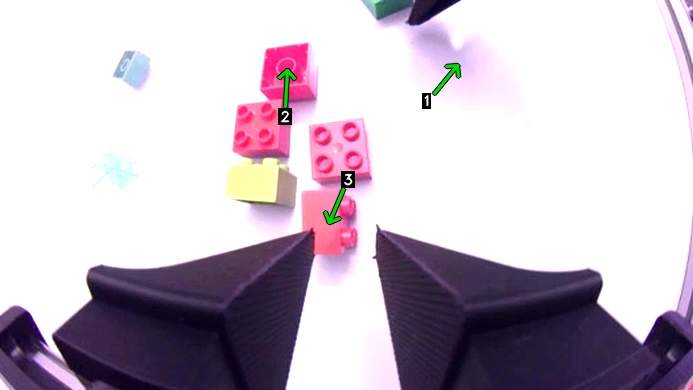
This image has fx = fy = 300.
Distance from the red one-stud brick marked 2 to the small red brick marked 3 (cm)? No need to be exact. Approx. 10 cm
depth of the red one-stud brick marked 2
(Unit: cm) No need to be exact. Approx. 18 cm
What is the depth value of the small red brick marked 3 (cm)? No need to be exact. Approx. 15 cm
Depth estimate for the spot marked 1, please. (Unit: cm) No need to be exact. Approx. 17 cm
